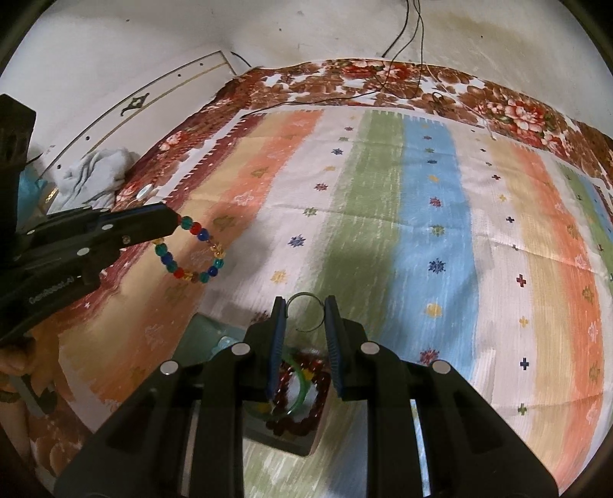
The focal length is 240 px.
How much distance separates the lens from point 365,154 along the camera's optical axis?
1.407 ft

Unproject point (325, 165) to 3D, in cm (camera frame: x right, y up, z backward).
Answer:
(3.5, 15.6, -42.5)

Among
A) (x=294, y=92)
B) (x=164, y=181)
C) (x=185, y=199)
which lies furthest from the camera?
(x=294, y=92)

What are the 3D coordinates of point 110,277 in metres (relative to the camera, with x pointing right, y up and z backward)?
(-0.370, -0.055, -0.328)

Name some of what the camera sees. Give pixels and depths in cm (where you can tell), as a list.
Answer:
- green bangle (300, 395)
- thin wire ring (304, 312)
- bracelet (191, 250)
- small jewelry box (295, 433): 17.5 cm

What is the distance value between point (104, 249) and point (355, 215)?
310 millimetres

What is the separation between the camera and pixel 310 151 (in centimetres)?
46.0

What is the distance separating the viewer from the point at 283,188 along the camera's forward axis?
0.399m

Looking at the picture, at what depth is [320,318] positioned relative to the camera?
0.253m

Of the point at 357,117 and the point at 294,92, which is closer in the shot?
the point at 357,117

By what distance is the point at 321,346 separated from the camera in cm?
23.3

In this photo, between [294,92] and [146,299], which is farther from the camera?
[294,92]

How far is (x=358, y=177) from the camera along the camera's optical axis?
39.1cm

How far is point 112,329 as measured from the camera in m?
0.264

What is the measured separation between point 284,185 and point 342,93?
19.64 inches

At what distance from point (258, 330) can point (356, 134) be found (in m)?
0.505

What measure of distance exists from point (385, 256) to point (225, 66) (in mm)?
1228

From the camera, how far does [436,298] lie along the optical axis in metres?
0.240
